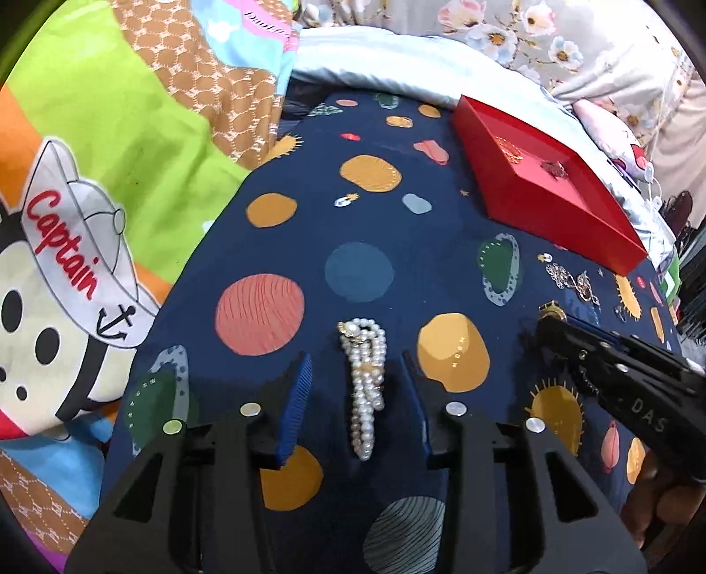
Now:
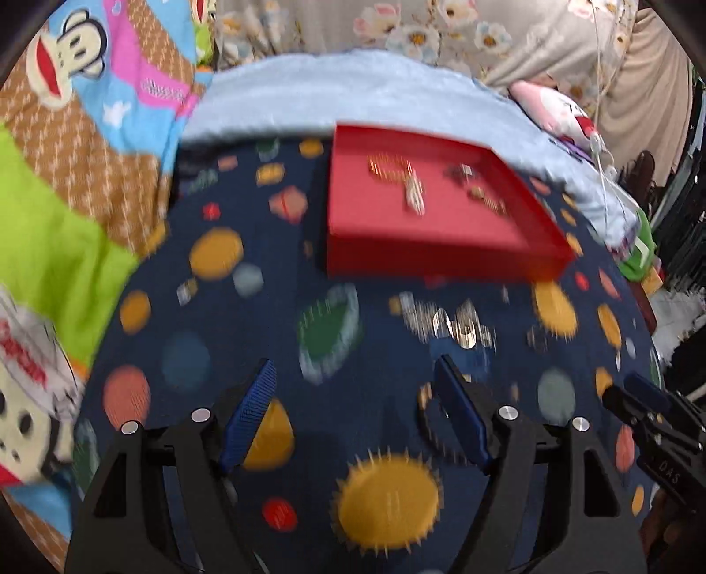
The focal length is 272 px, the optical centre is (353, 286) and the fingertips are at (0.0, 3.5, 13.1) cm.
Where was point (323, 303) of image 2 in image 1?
[490, 240]
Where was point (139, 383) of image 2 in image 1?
[285, 293]
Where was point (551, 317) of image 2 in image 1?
[627, 303]
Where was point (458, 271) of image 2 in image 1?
[574, 245]
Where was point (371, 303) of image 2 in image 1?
[525, 251]
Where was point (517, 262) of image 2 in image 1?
[608, 251]
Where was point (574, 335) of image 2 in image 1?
[640, 322]
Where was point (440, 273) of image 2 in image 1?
[564, 242]
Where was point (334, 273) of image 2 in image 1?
[496, 216]
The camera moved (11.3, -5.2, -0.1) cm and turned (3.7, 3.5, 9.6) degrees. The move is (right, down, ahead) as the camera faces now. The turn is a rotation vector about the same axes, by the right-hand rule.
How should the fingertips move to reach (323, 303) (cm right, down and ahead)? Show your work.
In image 1: (490, 240)
Lens distortion: too large to triangulate
Estimated depth ≈ 20.4 cm
Right of the camera = (x - centre x) × depth / focal length = (323 - 353) × 20.4 / 272 = -2.2 cm
Down from the camera = (y - centre y) × depth / focal length = (303 - 286) × 20.4 / 272 = 1.3 cm
From the fingertips = (right, down, depth) - fingertips = (-2.2, 1.3, 20.4) - (0.0, 3.5, 13.1) = (-2.2, -2.2, 7.3) cm
Between the fingers? no
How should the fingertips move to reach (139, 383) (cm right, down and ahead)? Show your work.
In image 1: (285, 293)
Lens distortion: too large to triangulate
Estimated depth ≈ 14.4 cm
Right of the camera ≈ -15.7 cm
Down from the camera ≈ 7.1 cm
From the fingertips = (right, down, depth) - fingertips = (-15.7, 7.1, 14.4) - (0.0, 3.5, 13.1) = (-15.7, 3.6, 1.3) cm
Between the fingers? no
